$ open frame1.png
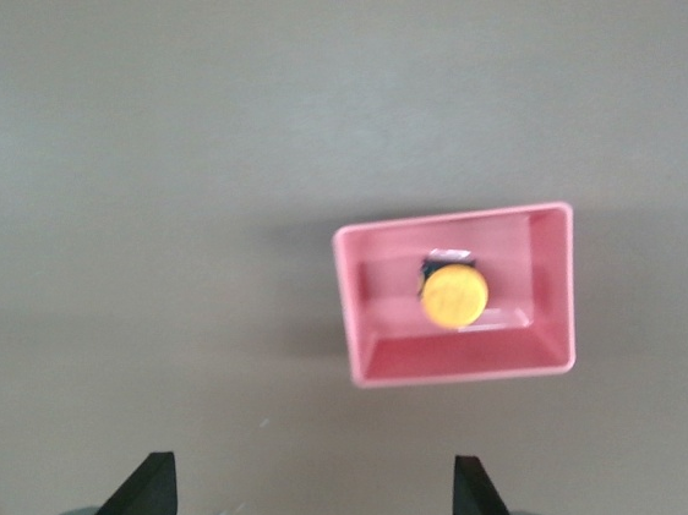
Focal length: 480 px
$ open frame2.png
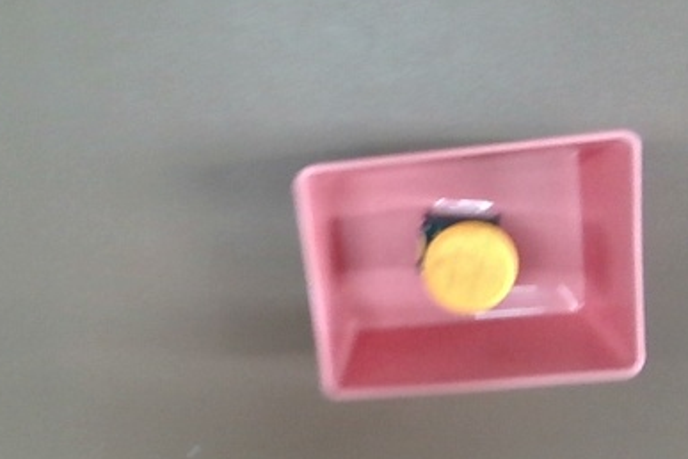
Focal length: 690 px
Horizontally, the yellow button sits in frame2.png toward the right.
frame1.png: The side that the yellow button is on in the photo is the right.
